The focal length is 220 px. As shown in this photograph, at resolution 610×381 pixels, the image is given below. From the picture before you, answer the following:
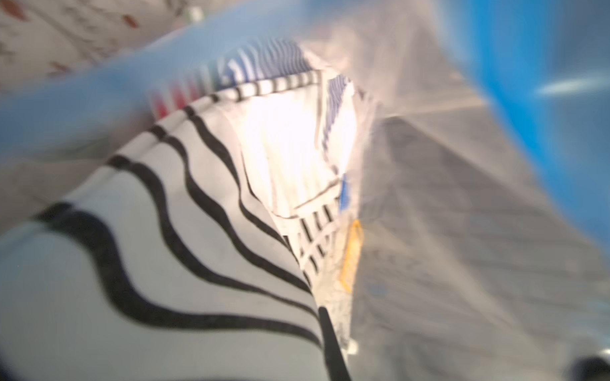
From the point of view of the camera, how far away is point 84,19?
0.106m

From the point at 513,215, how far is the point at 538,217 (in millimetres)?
43

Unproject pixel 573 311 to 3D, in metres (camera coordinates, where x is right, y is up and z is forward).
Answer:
(0.515, -0.216, 0.413)

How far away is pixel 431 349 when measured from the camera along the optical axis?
490 mm

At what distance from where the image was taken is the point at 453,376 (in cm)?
46.4

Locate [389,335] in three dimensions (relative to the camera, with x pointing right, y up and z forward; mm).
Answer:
(205, -327, 531)

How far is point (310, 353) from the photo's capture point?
6.4 centimetres

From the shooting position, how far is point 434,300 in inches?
20.16

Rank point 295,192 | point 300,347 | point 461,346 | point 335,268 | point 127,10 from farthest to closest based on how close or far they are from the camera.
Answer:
1. point 461,346
2. point 335,268
3. point 295,192
4. point 127,10
5. point 300,347

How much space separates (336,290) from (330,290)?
0.036 m

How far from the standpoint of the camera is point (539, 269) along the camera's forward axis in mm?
448

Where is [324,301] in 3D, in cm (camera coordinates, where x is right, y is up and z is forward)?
(3.5, -18.2, 38.8)

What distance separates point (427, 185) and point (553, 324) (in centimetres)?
34.3

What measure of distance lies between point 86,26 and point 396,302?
0.637 m

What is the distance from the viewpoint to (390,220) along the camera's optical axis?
59.8 centimetres

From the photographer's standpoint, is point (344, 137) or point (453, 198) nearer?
point (344, 137)

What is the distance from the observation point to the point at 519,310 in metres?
0.446

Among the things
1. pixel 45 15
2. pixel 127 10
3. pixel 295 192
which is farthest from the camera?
pixel 295 192

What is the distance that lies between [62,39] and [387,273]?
62.3 cm

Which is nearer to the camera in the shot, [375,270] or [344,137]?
[344,137]

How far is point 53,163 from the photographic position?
3.84 inches

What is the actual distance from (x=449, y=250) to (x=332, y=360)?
0.572 meters

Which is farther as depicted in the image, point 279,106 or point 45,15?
point 279,106
